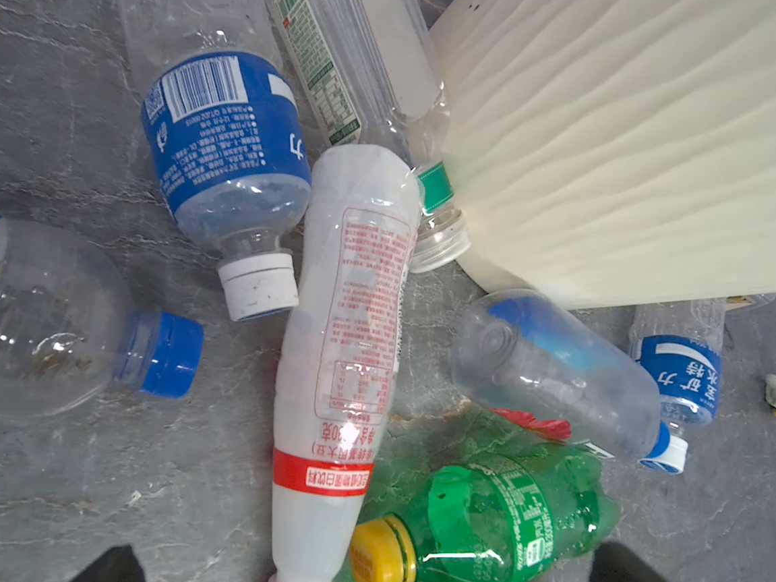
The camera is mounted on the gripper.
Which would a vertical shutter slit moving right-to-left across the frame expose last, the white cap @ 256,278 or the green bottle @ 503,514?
the white cap
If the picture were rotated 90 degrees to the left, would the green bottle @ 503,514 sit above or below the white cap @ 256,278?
above
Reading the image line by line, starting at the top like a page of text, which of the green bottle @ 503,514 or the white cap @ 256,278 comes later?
the green bottle
